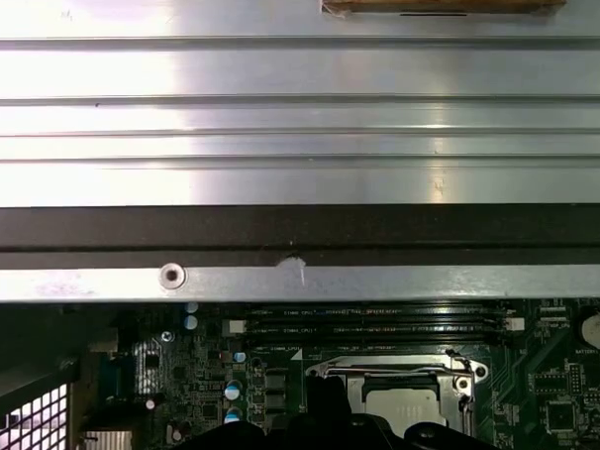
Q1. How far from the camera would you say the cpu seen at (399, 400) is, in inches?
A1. 8.2

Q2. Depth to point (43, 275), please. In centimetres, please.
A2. 7.4

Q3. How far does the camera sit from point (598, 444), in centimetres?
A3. 21.5

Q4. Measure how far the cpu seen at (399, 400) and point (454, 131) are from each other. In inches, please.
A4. 6.6

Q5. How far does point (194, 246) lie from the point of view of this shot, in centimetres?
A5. 7.4

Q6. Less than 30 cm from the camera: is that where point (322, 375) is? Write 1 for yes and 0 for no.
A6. 1

